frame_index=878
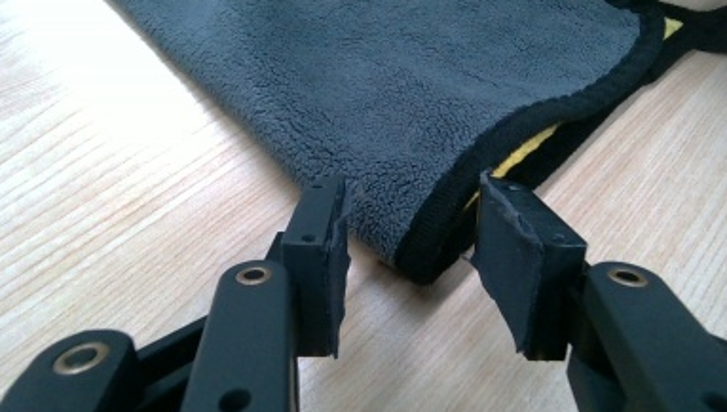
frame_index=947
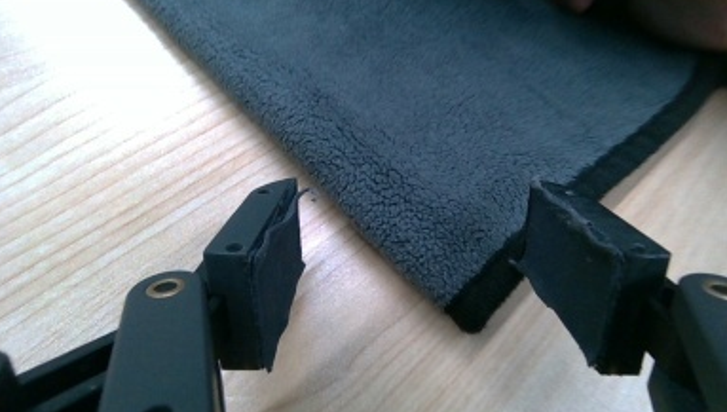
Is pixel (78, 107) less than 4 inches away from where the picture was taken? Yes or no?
No
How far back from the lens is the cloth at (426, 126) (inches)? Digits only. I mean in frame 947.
5.4
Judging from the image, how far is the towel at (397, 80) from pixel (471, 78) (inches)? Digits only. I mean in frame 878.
1.2
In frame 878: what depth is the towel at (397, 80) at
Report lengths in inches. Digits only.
6.2
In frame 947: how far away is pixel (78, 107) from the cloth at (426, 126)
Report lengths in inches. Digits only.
4.6
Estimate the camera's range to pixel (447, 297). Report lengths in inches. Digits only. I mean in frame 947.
4.4
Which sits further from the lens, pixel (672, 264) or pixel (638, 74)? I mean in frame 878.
pixel (638, 74)
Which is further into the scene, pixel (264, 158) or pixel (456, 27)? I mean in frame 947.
pixel (456, 27)
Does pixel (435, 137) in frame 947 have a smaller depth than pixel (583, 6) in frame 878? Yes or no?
Yes
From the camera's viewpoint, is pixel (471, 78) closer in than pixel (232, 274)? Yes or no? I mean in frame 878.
No
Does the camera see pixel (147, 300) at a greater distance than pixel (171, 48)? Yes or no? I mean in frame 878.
No
